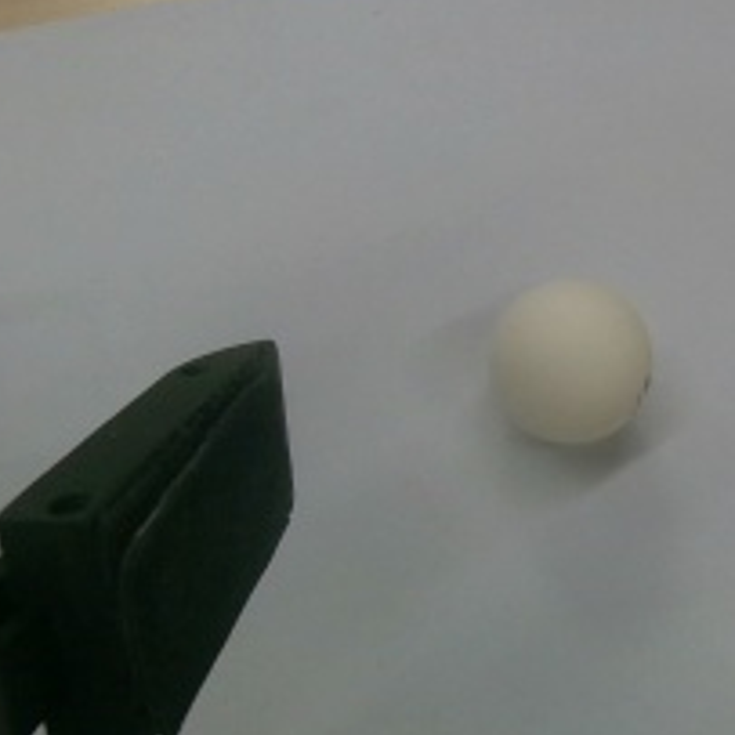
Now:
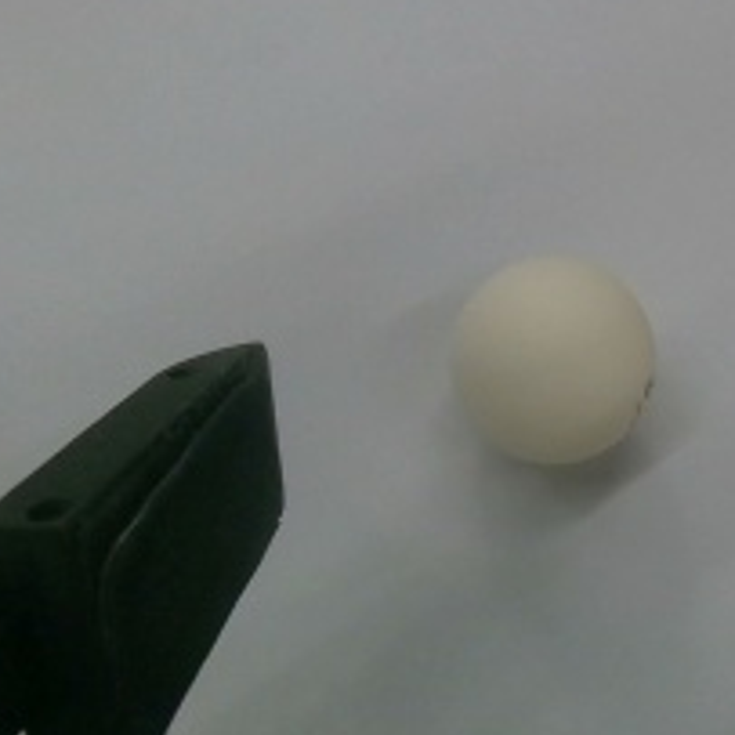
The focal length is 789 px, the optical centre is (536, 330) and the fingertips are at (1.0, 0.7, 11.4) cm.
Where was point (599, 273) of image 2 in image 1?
[605, 291]
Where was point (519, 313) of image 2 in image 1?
[542, 320]
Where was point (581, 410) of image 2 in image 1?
[591, 398]
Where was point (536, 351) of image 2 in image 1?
[556, 350]
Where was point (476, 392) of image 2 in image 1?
[507, 386]
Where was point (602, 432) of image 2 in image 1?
[608, 418]
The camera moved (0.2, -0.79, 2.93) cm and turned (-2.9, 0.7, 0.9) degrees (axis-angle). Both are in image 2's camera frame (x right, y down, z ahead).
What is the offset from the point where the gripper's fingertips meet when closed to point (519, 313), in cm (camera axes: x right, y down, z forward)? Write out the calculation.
Same point in image 1: (542, 320)
Lens distortion: small
With the camera's turn undone = (542, 320) rotated by (2.9, -0.7, -0.9) degrees = (532, 280)
Parallax in y = 280 - 313 = -33 px
Pixels from centre = 280 - 330 = -50 px
Depth = (focal length × move down - pixels from centre × move ahead) / parallax = (789 × (-0.79) - (-50) × 2.93) / (-33) = (-623.31 - (-146.5)) / (-33) = -476.81 / (-33) = 14.4 cm
Right of the camera = (x - centre x) × depth / focal length = (519 - 536) × 14.4 / 789 = -0.3 cm
Down from the camera = (y - centre y) × depth / focal length = (313 - 330) × 14.4 / 789 = -0.3 cm
Offset = (right, down, depth) - fingertips = (-0.3, -0.3, 14.4) - (1.0, 0.7, 11.4) = (-1.3, -1.0, 3.0) cm
Would closing now pinch that exact spot? no
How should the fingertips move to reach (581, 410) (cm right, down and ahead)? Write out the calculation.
Same point in image 1: (591, 398)
Lens distortion: small
With the camera's turn undone = (591, 398) rotated by (2.9, -0.7, -0.9) degrees = (582, 357)
Parallax in y = 357 - 410 = -53 px
Pixels from centre = 357 - 330 = 27 px
Depth = (focal length × move down - pixels from centre × move ahead) / parallax = (789 × (-0.79) - 27 × 2.93) / (-53) = (-623.31 - 79.11) / (-53) = -702.42 / (-53) = 13.3 cm
Right of the camera = (x - centre x) × depth / focal length = (581 - 536) × 13.3 / 789 = 0.8 cm
Down from the camera = (y - centre y) × depth / focal length = (410 - 330) × 13.3 / 789 = 1.3 cm
Offset = (right, down, depth) - fingertips = (0.8, 1.3, 13.3) - (1.0, 0.7, 11.4) = (-0.2, 0.6, 1.9) cm
Would closing now pinch that exact spot? no
